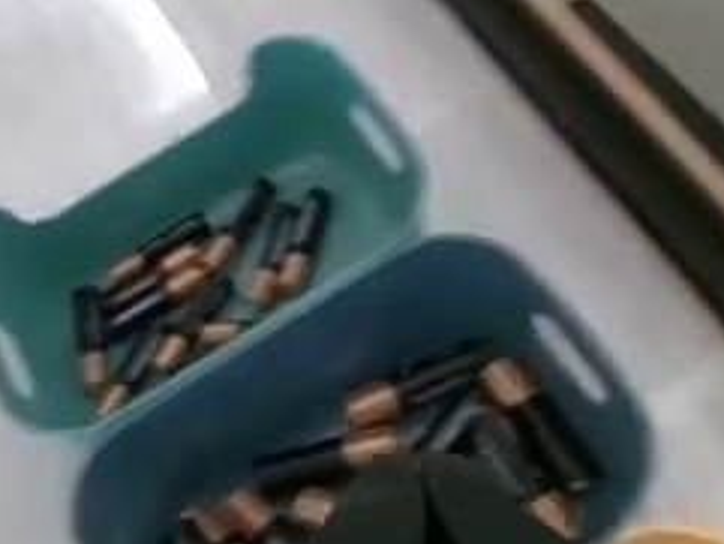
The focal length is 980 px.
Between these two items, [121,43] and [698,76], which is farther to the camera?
[698,76]

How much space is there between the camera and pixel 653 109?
1.234 ft

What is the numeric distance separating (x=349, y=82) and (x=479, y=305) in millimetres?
91

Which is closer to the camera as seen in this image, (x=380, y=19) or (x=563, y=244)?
(x=563, y=244)

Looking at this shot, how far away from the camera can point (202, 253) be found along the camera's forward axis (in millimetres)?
373

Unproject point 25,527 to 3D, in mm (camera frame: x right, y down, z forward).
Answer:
(-123, 93, 342)

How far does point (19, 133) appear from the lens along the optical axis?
17.26 inches

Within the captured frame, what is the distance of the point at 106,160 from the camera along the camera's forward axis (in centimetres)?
42.1

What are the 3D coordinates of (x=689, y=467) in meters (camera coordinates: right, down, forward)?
(0.104, 0.063, 0.310)

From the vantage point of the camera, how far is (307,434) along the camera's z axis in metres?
0.33

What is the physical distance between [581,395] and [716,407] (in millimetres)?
56

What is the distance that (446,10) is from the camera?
425 mm

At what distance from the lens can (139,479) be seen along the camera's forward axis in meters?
0.30

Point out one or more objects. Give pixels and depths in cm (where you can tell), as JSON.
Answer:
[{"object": "teal bin", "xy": [190, 256], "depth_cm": 37.2}, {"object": "blue bin", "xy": [355, 455]}]

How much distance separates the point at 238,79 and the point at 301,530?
20.9 cm

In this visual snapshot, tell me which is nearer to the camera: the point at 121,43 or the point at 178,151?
the point at 178,151

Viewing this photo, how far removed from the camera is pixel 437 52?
415mm

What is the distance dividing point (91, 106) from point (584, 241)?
8.94 inches
